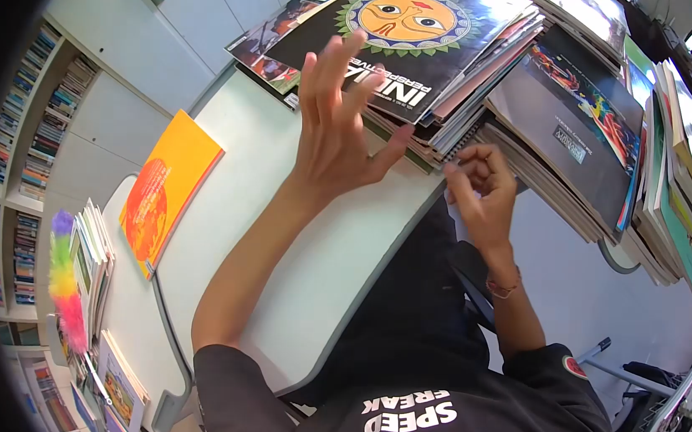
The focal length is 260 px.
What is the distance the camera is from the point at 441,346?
0.475m

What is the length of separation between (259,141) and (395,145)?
233 millimetres

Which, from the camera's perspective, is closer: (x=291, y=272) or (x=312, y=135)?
(x=312, y=135)

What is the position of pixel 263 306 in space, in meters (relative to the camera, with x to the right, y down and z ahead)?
(-0.119, 0.127, 0.333)

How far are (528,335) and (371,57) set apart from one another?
423 mm

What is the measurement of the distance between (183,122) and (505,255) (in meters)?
0.599

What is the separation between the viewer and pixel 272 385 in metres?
0.297

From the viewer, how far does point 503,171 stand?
0.238 meters

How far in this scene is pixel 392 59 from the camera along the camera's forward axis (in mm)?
212

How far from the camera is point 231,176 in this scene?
377 mm

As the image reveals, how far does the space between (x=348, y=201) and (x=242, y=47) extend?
1.386ft

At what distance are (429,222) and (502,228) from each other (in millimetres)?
244

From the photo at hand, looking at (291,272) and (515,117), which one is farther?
(291,272)

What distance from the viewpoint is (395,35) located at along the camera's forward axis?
0.220 metres

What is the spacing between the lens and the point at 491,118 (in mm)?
246

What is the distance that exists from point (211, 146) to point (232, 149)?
2.02 inches

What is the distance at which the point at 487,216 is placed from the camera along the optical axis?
0.796 ft

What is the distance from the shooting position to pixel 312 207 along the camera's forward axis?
0.281 metres

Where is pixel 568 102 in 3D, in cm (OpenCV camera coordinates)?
(28.9, -15.7, 21.7)

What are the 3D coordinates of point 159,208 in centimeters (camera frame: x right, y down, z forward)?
(-36.4, -1.6, 39.9)
